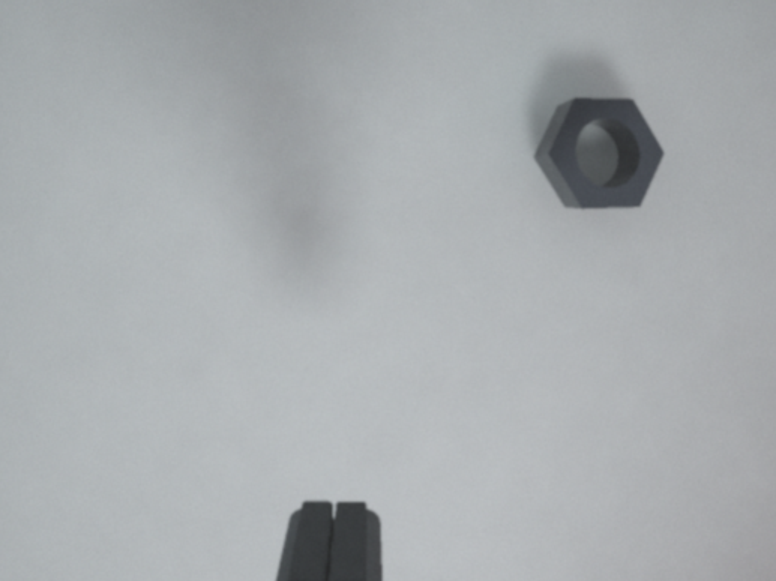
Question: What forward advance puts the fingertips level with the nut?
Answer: 0.063 metres

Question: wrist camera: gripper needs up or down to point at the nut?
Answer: up

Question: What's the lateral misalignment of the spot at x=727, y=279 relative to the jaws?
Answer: right: 0.158 metres

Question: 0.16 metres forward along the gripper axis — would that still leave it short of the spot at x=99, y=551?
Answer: no

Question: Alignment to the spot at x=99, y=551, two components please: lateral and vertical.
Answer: left: 0.117 metres and down: 0.067 metres

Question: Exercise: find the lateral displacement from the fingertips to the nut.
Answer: right: 0.103 metres

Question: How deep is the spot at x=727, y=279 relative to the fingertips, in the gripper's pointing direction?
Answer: 0.072 metres

